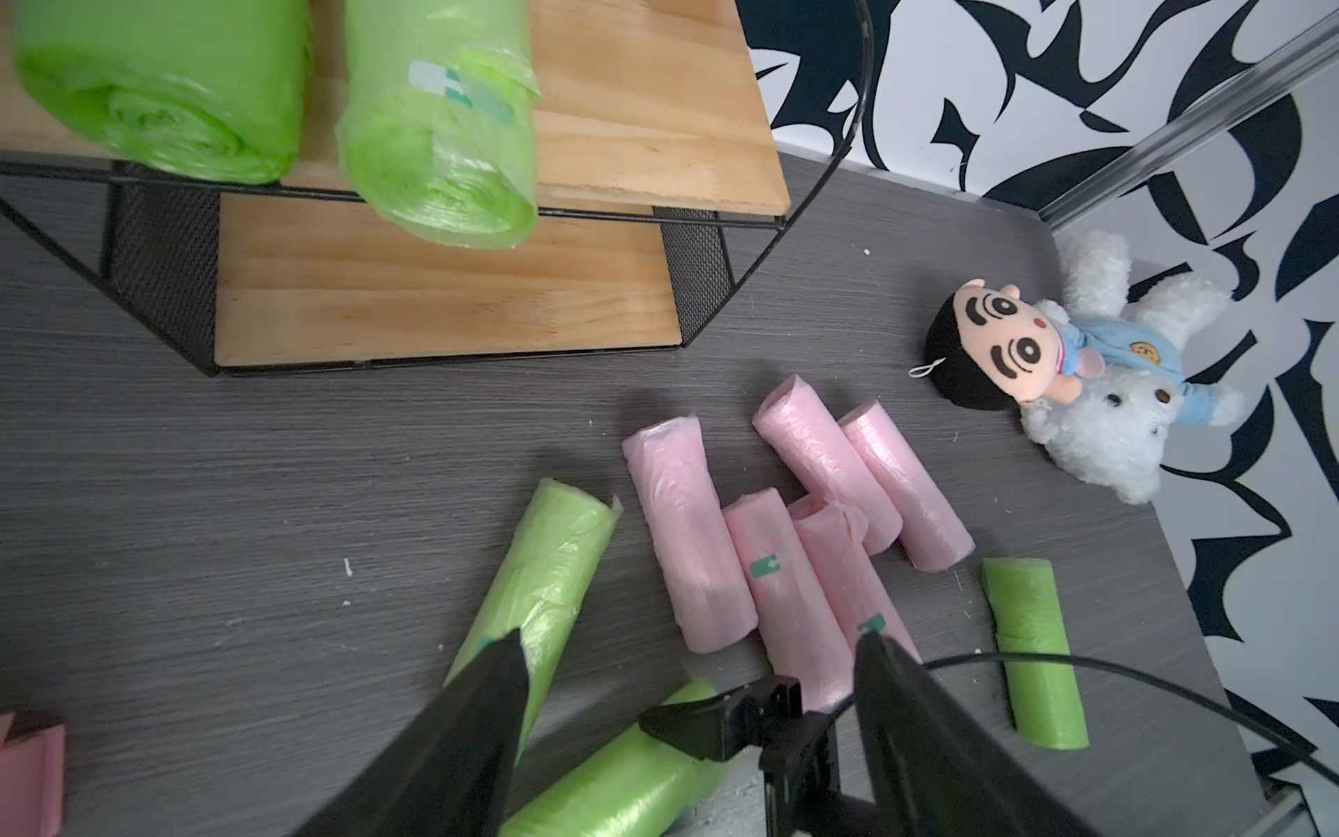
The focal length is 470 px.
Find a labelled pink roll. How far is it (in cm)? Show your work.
Pixel: (662, 451)
Endpoints: (654, 546), (725, 525)
Span in the image = √((725 − 654)² + (546 − 525)²) = 74 px
True span ≈ 4.9 cm
Distance from the camera = focal length × true span / span in the image = 470 × 4.9 / 74 = 31.1 cm
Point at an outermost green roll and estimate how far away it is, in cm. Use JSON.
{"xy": [434, 134], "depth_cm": 13.8}
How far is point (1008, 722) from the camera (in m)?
0.406
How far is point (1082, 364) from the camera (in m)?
0.483
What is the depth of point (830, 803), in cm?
20.2
